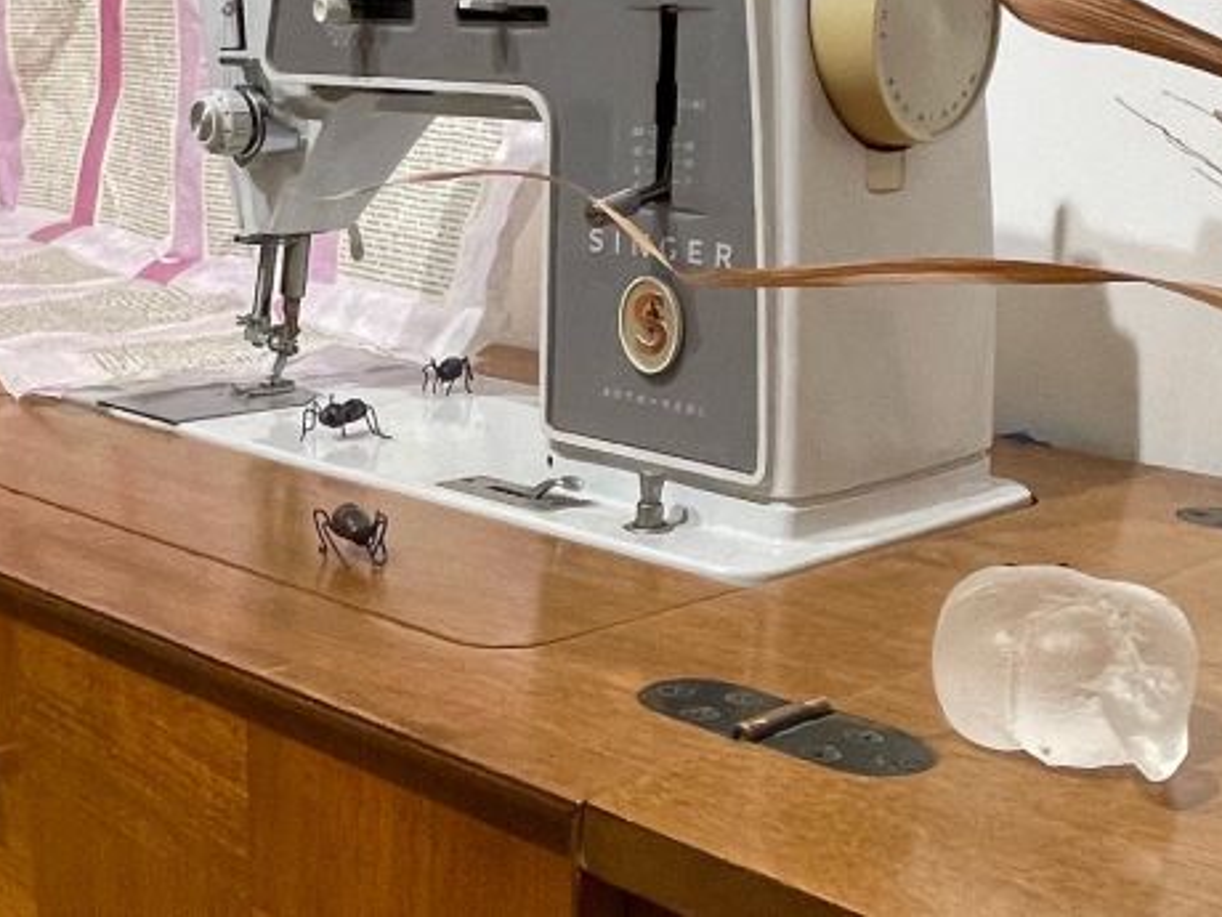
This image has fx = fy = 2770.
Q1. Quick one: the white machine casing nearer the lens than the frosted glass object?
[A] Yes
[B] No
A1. B

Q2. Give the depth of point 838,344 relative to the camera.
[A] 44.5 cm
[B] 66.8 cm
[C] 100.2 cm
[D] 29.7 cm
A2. C

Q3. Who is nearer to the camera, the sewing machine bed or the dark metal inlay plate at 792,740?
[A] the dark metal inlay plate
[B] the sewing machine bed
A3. A

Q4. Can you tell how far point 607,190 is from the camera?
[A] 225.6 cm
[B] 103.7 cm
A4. B

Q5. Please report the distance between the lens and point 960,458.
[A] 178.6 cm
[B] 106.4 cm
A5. B

